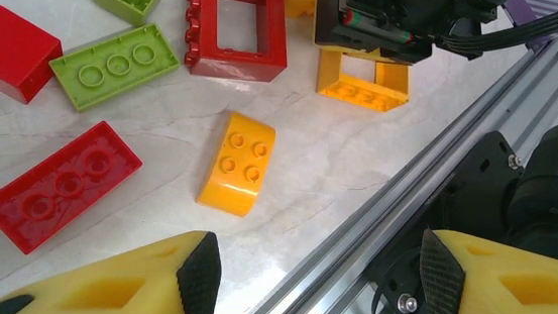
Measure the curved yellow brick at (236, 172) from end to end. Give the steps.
Physical size ≈ 5.9 cm
Edges: (222, 210), (256, 120)
Size in pixels = √((256 − 222)² + (210 − 120)²) = 96 px
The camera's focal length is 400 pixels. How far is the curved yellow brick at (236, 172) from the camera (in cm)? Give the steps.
Distance from the camera = focal length × physical size / size in pixels = 400 × 5.9 / 96 = 24.6 cm
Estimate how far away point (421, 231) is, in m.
0.307
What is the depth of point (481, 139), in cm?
37.4
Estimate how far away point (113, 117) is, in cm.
23.3
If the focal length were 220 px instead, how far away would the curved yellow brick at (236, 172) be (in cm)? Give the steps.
Distance from the camera = focal length × physical size / size in pixels = 220 × 5.9 / 96 = 13.5 cm
